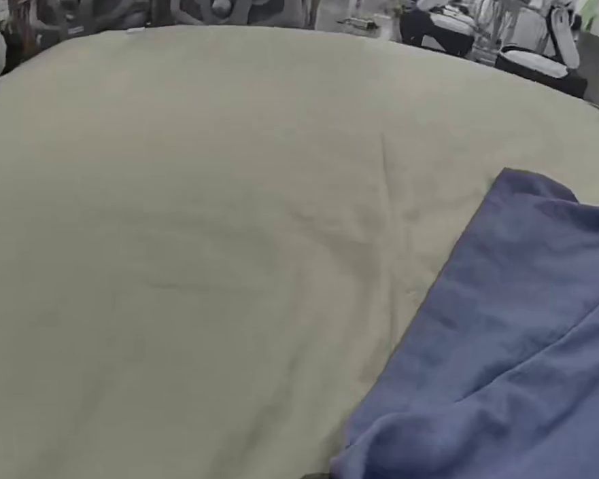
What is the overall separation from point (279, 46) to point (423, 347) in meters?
0.71

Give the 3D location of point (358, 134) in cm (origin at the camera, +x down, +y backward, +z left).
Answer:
(-11.6, -41.3, -6.2)

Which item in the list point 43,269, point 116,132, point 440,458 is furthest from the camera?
point 116,132

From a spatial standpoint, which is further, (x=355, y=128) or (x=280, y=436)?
(x=355, y=128)

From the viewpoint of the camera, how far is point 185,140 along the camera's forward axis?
0.38 meters

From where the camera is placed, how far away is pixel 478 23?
3.42 m

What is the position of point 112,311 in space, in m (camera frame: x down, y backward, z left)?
(0.038, -0.211, 0.111)

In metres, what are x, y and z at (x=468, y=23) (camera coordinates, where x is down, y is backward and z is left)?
(-2.175, -3.201, -1.530)

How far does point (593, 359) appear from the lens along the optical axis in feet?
0.57

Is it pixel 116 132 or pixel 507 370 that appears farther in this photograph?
pixel 116 132

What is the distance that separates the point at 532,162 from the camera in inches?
16.75

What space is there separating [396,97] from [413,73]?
0.587 feet

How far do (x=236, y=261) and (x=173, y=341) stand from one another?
0.230 feet

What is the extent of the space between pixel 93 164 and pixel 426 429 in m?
0.36

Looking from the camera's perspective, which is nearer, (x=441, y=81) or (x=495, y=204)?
(x=495, y=204)

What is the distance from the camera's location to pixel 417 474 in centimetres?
13.0

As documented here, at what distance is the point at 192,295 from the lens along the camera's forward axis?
0.22m

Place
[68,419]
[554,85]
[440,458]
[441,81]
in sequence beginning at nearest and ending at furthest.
[440,458] < [68,419] < [441,81] < [554,85]

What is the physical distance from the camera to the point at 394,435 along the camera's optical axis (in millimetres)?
136

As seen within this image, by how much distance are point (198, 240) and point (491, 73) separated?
859 millimetres

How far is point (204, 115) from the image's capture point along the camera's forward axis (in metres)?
0.43

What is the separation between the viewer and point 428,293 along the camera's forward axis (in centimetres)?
23.0

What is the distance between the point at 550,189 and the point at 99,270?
401mm
